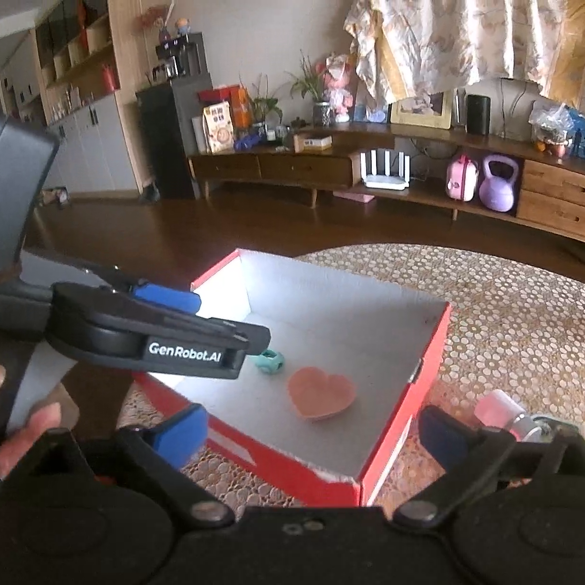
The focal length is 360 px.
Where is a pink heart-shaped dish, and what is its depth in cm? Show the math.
Pixel: (320, 393)
Opposite edges: (287, 393), (356, 393)
Apparent span = 356 − 287 = 69 px
Physical span ≈ 7.1 cm
Depth = focal length × physical span / apparent span = 360 × 7.1 / 69 = 37.0 cm
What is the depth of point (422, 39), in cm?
125.8
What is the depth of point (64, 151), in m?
2.735
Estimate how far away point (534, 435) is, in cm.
27.8
